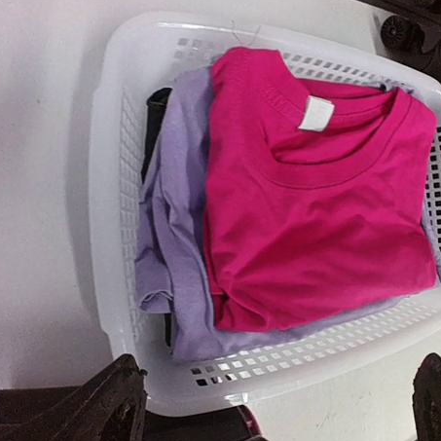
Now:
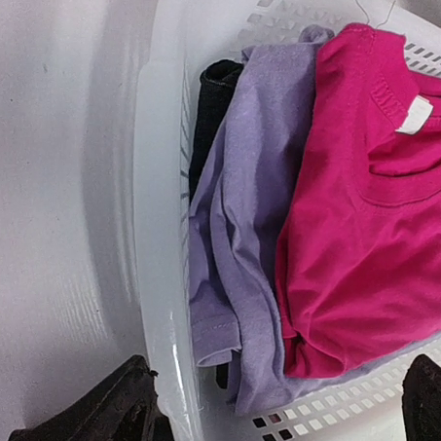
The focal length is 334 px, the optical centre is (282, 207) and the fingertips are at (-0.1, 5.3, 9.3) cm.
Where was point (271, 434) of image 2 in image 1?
[203, 379]
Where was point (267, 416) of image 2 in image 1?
[203, 367]
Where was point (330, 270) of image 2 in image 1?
[244, 236]
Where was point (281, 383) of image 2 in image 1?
[213, 334]
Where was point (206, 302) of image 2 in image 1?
[148, 260]
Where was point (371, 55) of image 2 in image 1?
[246, 66]
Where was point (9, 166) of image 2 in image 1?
[8, 172]
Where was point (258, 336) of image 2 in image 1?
[187, 287]
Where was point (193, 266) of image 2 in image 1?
[140, 237]
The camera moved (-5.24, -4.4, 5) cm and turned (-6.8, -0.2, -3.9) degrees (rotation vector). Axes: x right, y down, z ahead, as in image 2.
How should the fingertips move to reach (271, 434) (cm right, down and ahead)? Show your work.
Same point in image 1: (203, 379)
Lens distortion: too large to triangulate
Estimated depth ~ 16.1 cm
Right of the camera ~ -0.7 cm
Down from the camera ~ 13.1 cm
From the fingertips = (right, down, depth) - fingertips = (-0.7, 13.1, 16.1) - (-0.1, 5.3, 9.3) = (-0.6, 7.8, 6.8) cm
If I closed now, would that point be between the fingertips? no
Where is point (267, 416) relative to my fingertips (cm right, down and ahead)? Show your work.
Same point in image 1: (203, 367)
Lens distortion: too large to triangulate
Estimated depth ~ 17.4 cm
Right of the camera ~ -0.9 cm
Down from the camera ~ 12.6 cm
From the fingertips = (right, down, depth) - fingertips = (-0.9, 12.6, 17.4) - (-0.1, 5.3, 9.3) = (-0.8, 7.3, 8.1) cm
If I closed now, would that point be between the fingertips? no
